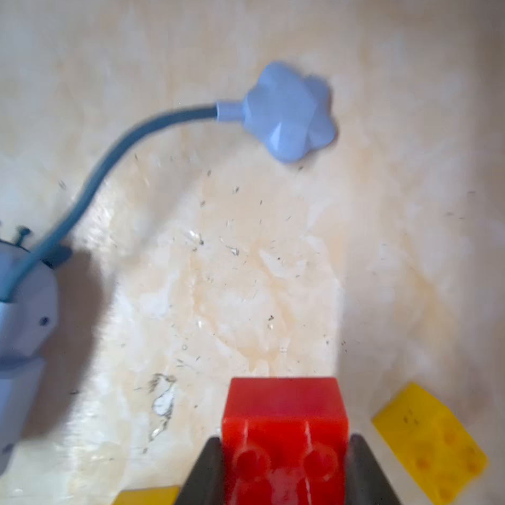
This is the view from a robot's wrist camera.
breadth of the square yellow brick at <428, 440>: 3.1 centimeters
farther from lens, the red lego brick at <286, 422> or the square yellow brick at <428, 440>: the square yellow brick
